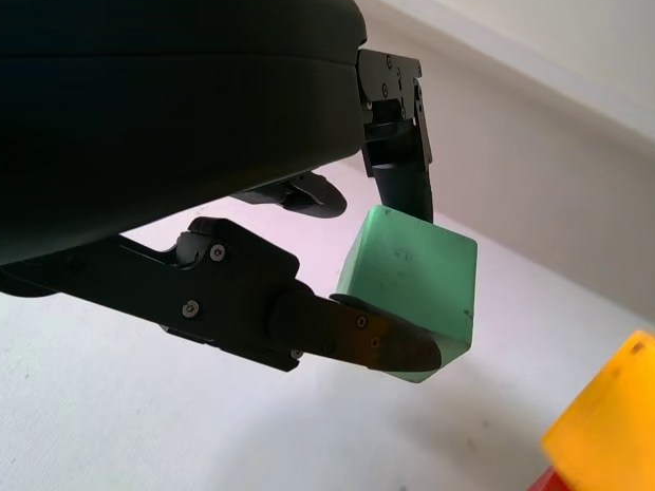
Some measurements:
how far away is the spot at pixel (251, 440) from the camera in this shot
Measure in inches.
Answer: 5.6
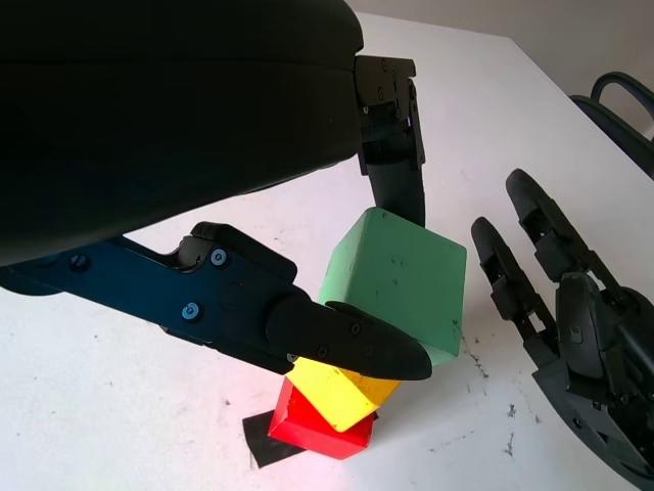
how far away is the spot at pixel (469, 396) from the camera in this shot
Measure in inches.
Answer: 10.8
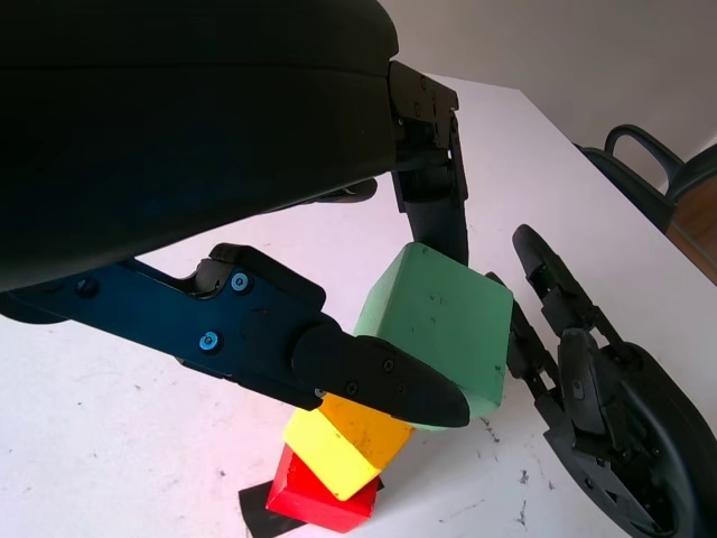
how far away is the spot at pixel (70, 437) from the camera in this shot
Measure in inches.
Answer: 9.0
